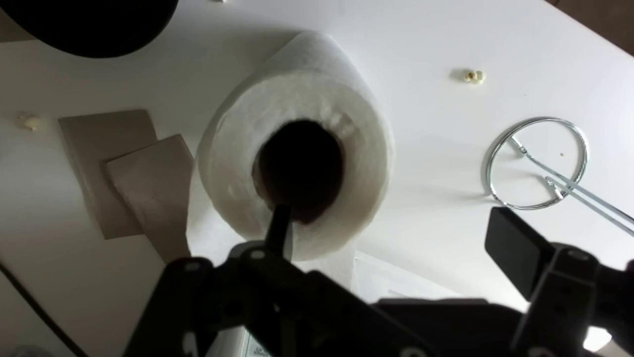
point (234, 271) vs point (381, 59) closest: point (234, 271)
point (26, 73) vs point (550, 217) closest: point (26, 73)
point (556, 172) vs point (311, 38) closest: point (311, 38)
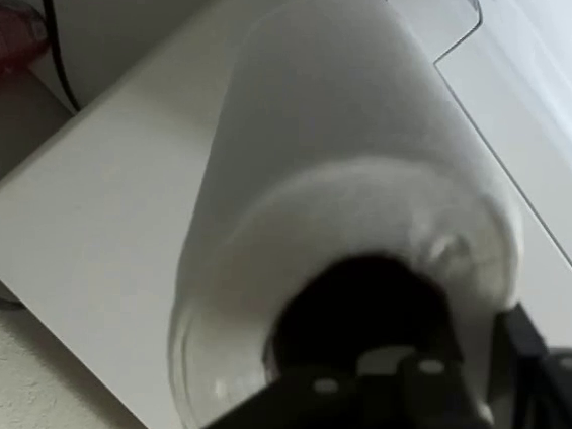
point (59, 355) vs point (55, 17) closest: point (59, 355)
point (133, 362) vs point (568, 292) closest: point (568, 292)
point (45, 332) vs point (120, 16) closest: point (45, 332)
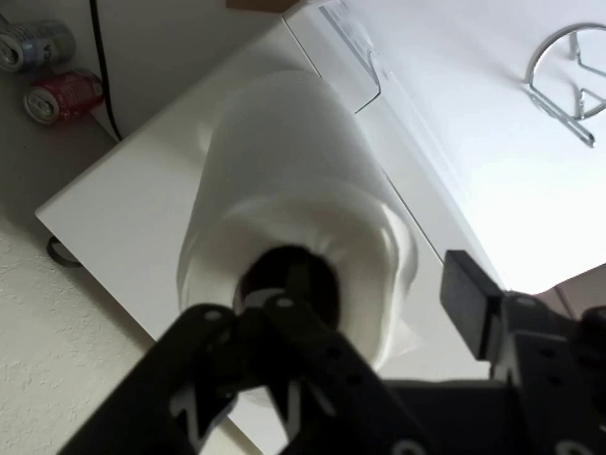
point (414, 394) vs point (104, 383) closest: point (414, 394)
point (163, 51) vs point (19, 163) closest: point (19, 163)
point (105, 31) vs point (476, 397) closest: point (476, 397)
